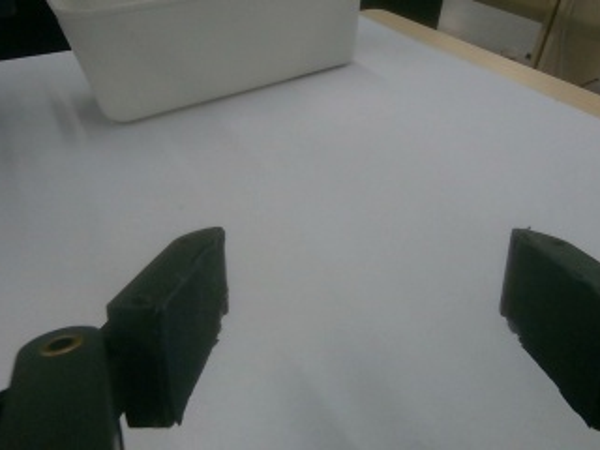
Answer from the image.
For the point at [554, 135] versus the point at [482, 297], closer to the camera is the point at [482, 297].
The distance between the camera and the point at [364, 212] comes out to 10.7 in.
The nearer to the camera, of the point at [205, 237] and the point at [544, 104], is the point at [205, 237].
